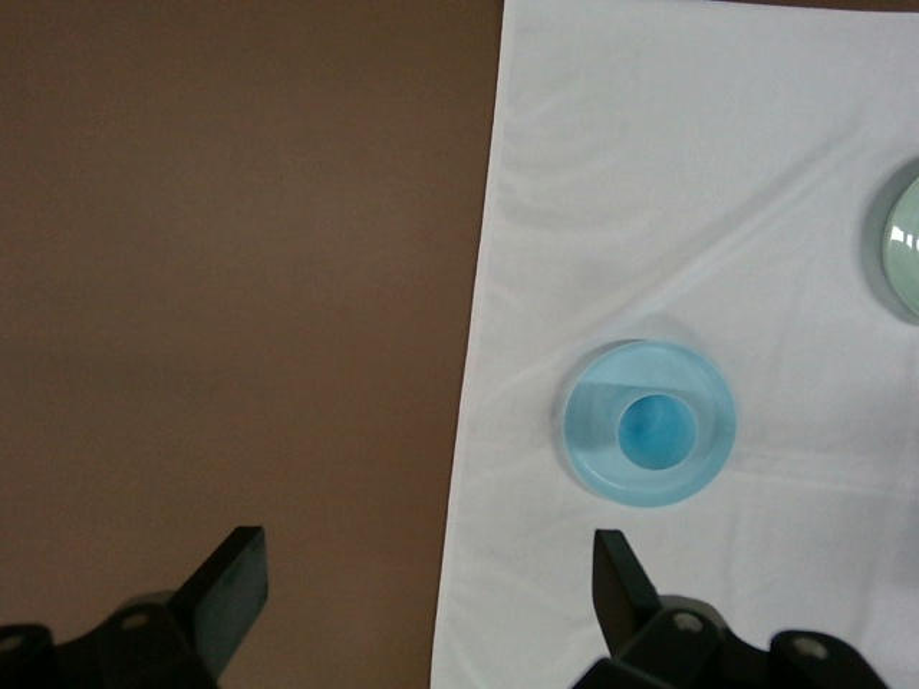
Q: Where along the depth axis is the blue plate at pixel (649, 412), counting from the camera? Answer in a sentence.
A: Relative to the camera, the blue plate at pixel (649, 412) sits at a depth of 59.7 cm.
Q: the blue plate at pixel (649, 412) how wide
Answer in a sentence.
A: To fit around the blue plate at pixel (649, 412), the fingers should spread 18.2 cm.
